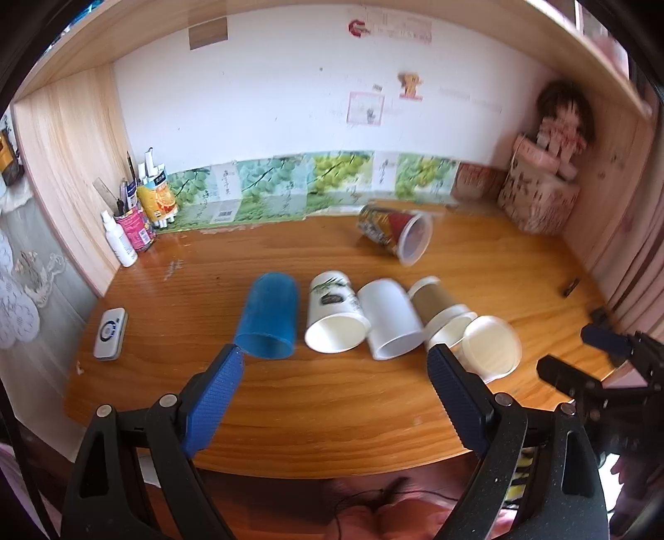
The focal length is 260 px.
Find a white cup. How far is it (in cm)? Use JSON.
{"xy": [337, 325], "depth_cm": 28.6}
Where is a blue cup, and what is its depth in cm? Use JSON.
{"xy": [266, 332], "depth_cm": 26.7}
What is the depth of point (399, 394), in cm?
27.4
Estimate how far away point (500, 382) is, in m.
0.27
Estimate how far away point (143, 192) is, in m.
0.41
